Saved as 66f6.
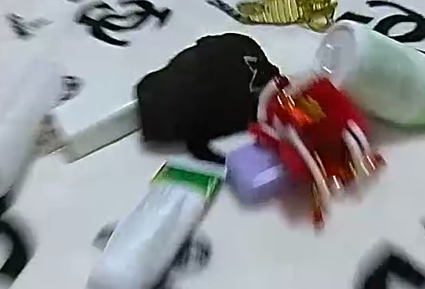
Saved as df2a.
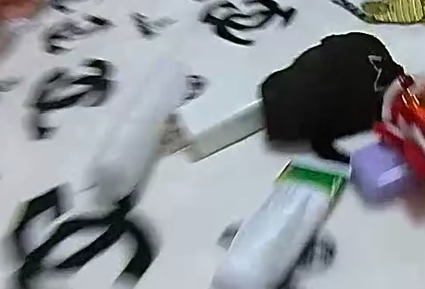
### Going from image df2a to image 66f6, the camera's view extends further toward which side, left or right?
right

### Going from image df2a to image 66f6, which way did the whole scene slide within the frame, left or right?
left

